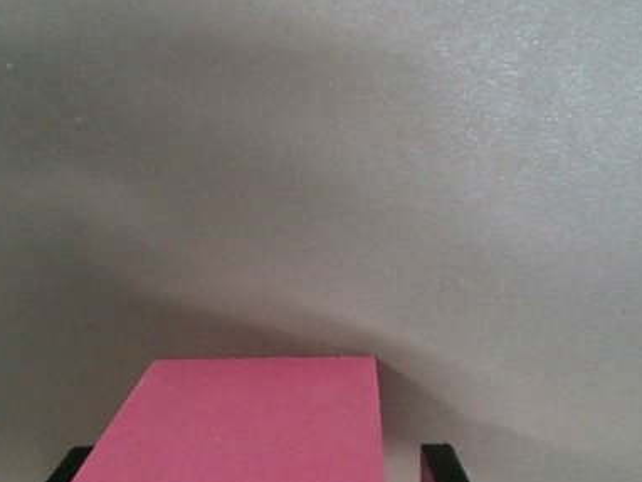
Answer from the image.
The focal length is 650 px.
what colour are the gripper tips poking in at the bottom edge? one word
Black
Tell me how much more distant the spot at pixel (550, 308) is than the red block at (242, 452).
3.8 cm
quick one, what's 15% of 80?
It's 12
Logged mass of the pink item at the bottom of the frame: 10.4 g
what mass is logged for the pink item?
The pink item's logged mass is 10.4 g.
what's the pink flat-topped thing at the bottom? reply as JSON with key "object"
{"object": "block"}
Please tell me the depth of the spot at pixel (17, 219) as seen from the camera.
16.7 cm
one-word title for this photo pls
Block
